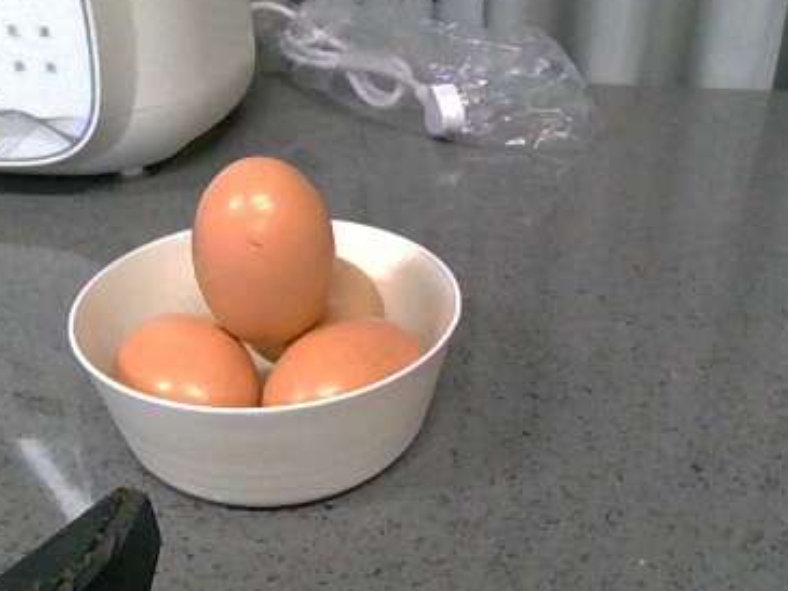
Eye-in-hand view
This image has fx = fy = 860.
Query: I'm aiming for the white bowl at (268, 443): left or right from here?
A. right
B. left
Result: B
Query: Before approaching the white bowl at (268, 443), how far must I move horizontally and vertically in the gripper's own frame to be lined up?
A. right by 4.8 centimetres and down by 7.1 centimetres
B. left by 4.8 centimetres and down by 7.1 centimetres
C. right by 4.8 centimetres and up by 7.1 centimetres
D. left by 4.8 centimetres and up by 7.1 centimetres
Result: B
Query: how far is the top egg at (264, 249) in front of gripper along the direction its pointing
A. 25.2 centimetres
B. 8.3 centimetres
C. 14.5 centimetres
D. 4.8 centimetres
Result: C
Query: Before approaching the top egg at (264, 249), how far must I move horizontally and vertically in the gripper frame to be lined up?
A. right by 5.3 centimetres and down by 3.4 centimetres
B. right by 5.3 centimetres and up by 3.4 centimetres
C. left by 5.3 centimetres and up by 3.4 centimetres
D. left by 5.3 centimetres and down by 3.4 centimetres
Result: D
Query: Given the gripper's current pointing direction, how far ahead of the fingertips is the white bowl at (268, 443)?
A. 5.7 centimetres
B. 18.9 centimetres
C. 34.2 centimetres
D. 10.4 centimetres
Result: D
